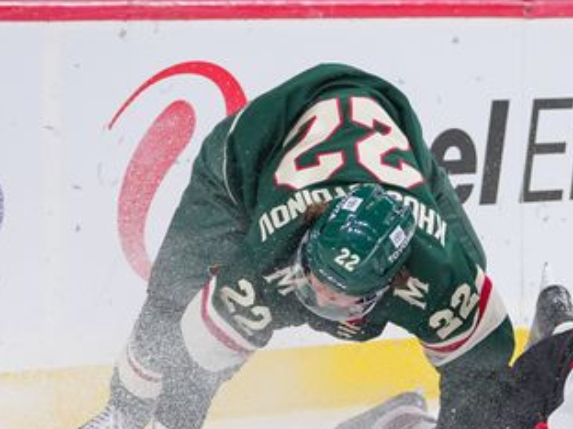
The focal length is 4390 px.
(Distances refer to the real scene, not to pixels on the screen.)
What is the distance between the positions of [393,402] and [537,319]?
83 centimetres

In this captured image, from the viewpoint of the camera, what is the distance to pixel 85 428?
34.6 ft

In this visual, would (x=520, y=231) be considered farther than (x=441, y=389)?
Yes

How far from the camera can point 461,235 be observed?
9.80m

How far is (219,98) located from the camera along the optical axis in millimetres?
12432

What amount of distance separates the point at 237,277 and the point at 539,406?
0.92 m

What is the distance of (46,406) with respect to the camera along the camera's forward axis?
11918 mm

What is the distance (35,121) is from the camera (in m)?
11.8

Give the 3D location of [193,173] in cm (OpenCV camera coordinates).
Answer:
(-22, -10, 1031)

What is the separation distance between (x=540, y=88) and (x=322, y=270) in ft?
16.8

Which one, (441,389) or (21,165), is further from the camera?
(21,165)

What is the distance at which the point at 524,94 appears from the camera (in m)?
13.3

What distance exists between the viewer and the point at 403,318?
9.26 metres

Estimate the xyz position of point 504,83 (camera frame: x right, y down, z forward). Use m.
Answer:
(0.66, -0.40, 13.28)

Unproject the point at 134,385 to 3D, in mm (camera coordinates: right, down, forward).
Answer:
(-357, 405, 10338)

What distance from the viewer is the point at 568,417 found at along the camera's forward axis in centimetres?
921

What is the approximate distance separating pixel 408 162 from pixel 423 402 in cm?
154

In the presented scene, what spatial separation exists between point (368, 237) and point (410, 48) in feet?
15.4

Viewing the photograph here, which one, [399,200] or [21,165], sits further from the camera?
[21,165]

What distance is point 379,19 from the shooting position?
42.5 ft

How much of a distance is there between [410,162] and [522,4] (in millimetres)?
4128
